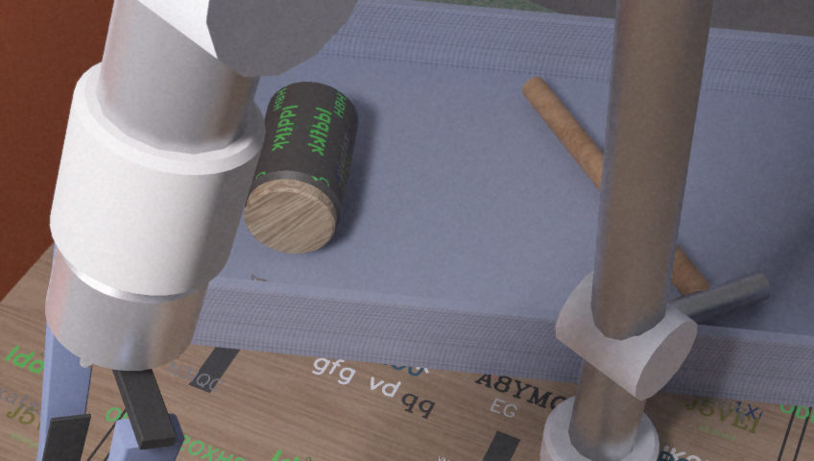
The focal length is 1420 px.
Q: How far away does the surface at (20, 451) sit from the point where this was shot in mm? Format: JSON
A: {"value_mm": 1089}
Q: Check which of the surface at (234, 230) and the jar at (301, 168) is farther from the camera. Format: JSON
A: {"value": "jar at (301, 168)"}
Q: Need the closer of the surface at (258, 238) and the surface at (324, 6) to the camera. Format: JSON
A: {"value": "surface at (324, 6)"}
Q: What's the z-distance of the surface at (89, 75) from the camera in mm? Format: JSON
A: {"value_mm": 477}
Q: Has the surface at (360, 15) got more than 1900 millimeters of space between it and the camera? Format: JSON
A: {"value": false}
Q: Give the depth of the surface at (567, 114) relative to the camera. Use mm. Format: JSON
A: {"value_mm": 1353}
